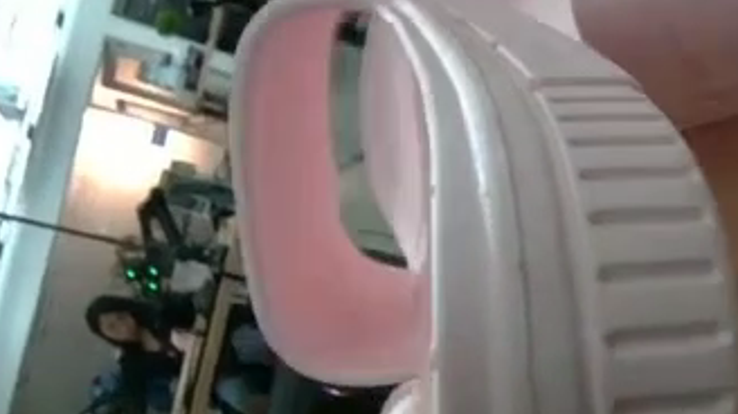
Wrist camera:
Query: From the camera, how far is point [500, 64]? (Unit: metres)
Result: 0.075 m
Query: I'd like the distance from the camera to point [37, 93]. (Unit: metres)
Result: 4.324 m
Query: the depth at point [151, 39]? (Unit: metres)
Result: 4.396 m
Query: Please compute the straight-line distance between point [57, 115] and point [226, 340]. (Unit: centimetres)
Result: 206.1 cm
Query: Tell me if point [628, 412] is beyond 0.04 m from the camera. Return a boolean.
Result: true
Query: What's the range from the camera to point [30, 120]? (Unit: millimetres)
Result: 4314 mm
